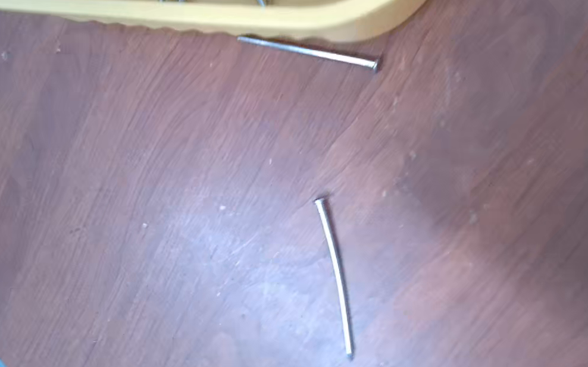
Judging by eye, the spot at x=408, y=200 is 0.178 m from the camera.
From the spot at x=324, y=313 to the spot at x=432, y=0 it is 0.140 m.
The estimated depth of the spot at x=390, y=187 from the camera is 0.181 m.
The vector from the spot at x=302, y=230 to the spot at x=390, y=187 has a length of 0.047 m.
The z-distance from the camera to the spot at x=432, y=0 is 0.170 m.
